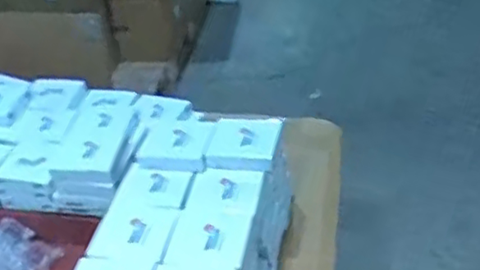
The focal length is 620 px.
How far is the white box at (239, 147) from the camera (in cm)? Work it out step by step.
Endpoints: (209, 144), (278, 144)
True size ≈ 8.7 cm
Apparent size = 278 - 209 = 69 px
Distance = focal length * true size / apparent size = 620 * 8.7 / 69 = 78.2 cm
